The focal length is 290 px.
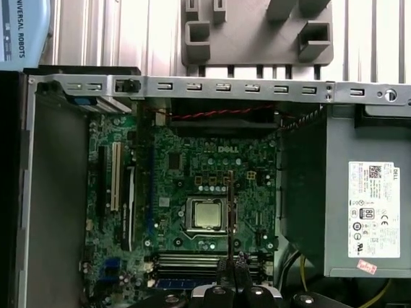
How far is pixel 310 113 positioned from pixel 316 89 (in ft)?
0.17

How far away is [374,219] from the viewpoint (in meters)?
0.23

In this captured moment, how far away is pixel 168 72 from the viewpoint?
392 millimetres

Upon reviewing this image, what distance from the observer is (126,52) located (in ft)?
1.29

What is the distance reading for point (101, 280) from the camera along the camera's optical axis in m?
0.36

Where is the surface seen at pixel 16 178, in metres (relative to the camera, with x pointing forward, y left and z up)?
(0.219, 0.143, -0.019)

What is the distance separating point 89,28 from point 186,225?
29.6 cm

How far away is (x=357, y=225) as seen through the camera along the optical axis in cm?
22.6

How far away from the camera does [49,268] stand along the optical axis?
0.29m

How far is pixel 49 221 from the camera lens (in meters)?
0.29

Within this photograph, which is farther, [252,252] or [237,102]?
[252,252]

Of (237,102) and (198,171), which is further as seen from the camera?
(198,171)

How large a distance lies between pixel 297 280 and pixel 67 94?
348mm

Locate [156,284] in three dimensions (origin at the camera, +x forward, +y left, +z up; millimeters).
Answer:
(347, 60, -160)

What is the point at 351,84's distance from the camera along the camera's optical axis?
0.712 ft

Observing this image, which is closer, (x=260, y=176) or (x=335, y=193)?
(x=335, y=193)

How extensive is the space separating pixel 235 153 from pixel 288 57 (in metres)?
0.15

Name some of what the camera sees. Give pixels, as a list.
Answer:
- stick [231, 213]
